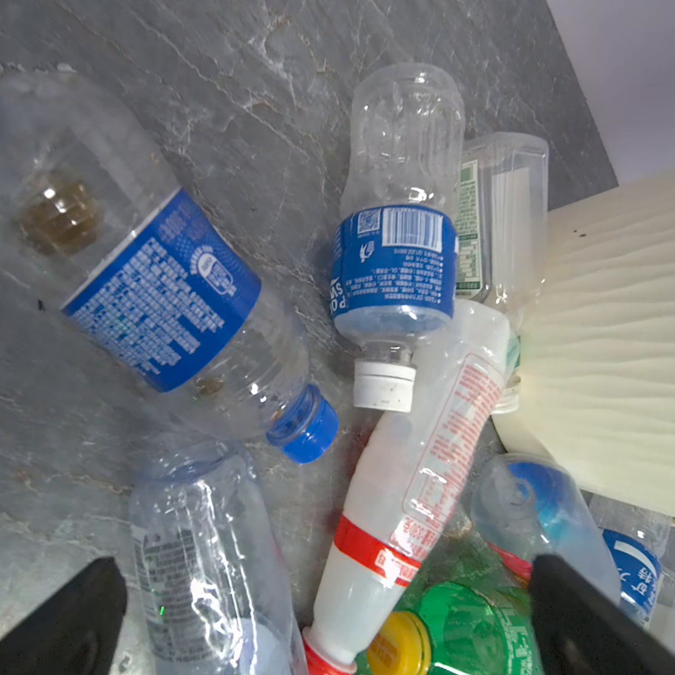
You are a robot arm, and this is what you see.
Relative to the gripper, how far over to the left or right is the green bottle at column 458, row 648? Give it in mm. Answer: right by 81
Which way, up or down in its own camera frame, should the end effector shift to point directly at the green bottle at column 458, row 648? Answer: down
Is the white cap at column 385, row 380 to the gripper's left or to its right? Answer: right
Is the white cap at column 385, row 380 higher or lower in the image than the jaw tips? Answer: higher
